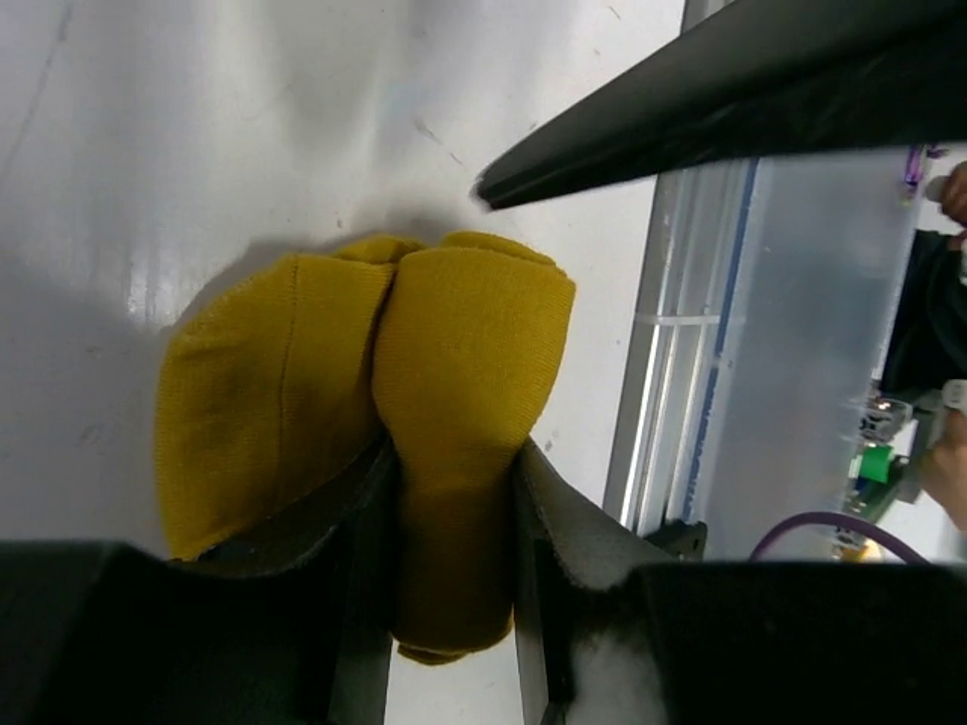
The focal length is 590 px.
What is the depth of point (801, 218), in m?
0.346
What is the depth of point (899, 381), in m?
0.906
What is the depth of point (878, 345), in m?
0.621
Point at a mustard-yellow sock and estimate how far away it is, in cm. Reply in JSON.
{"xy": [472, 336], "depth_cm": 11.9}
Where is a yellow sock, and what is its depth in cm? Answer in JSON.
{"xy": [266, 408], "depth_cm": 11.2}
